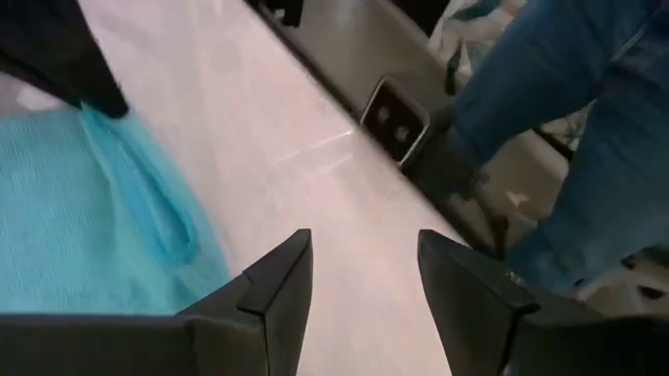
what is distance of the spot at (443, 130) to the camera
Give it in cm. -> Somewhere near 20.0 centimeters.
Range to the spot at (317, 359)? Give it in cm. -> Depth: 15.0 centimeters.
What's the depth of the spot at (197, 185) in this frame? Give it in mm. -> 189 millimeters from the camera.
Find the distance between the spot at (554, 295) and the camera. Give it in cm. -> About 6.3 centimeters.
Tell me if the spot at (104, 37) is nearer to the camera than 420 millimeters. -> Yes.
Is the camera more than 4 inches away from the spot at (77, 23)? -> Yes.
